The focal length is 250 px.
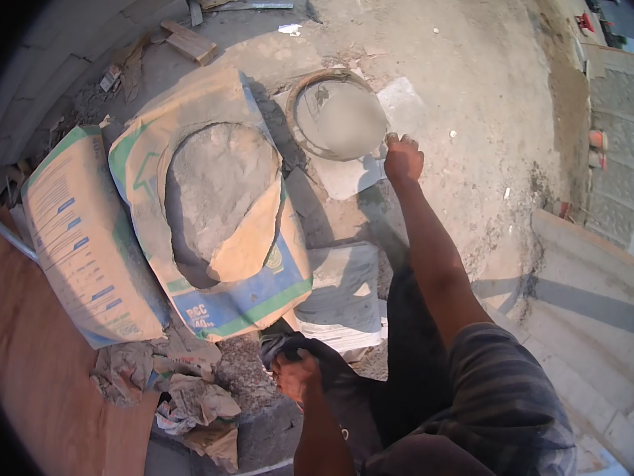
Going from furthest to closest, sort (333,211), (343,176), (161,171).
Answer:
(333,211) → (343,176) → (161,171)

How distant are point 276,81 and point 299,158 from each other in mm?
267

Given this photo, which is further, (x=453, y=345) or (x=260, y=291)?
(x=260, y=291)

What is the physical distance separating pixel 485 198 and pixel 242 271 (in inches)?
52.45

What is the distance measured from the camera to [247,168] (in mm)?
571

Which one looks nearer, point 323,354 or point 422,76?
point 323,354

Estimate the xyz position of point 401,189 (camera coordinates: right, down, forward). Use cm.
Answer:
(16.5, -9.5, 45.2)

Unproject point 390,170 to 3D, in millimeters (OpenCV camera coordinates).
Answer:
(152, -143, 483)

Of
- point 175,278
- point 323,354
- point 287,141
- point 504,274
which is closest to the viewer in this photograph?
point 175,278

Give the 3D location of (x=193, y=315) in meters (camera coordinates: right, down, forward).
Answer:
(-0.308, 0.187, 0.525)

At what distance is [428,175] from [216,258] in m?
0.920

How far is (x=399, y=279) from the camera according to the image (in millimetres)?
643

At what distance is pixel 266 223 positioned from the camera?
1.817 feet

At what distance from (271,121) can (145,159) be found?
40.5cm

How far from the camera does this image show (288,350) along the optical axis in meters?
0.569

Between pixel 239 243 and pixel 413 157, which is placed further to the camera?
pixel 239 243

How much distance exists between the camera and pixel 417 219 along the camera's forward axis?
414 millimetres

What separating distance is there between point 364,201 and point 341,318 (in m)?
0.445

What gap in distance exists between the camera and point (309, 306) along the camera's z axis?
0.840 m

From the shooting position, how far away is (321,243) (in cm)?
93.1

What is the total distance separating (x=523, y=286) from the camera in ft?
5.361

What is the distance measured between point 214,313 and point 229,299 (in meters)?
0.059

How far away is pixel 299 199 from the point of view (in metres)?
0.831
